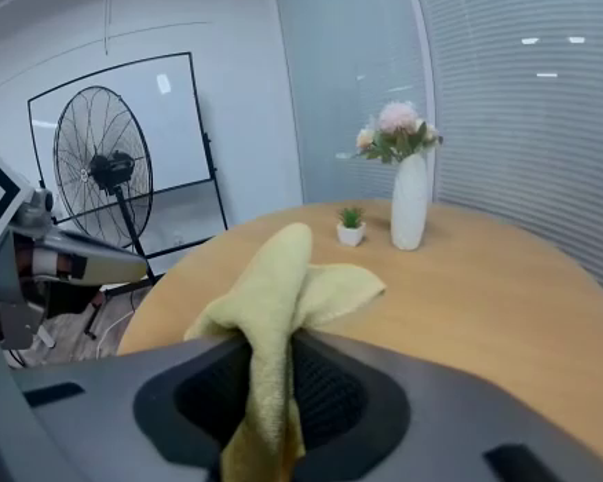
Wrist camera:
Give the depth of the surface at (157, 110) relative to the camera. (Unit: centimetres)
Answer:
100.9 centimetres
What's the distance from my viewpoint to the surface at (472, 274) (centimetres)?
Answer:
33.6 centimetres
Find the depth of the surface at (190, 219). (Unit: centimetres)
Answer:
147.1 centimetres
Tell me the distance from the camera to the surface at (446, 108). (Unit: centimetres)
Answer:
58.0 centimetres
Is the surface at (159, 179) less than 200 centimetres out from the lens?
Answer:
Yes
Can you tell if the surface at (394, 310) is closer to the camera than the surface at (189, 183)?
Answer:
Yes
How much distance lies between the surface at (190, 219) and the surface at (159, 179), point to point (centimetres)?
Answer:
40.1 centimetres
How distant is the surface at (446, 108) from the surface at (157, 110) (centimetres)?
Answer:
155.9 centimetres
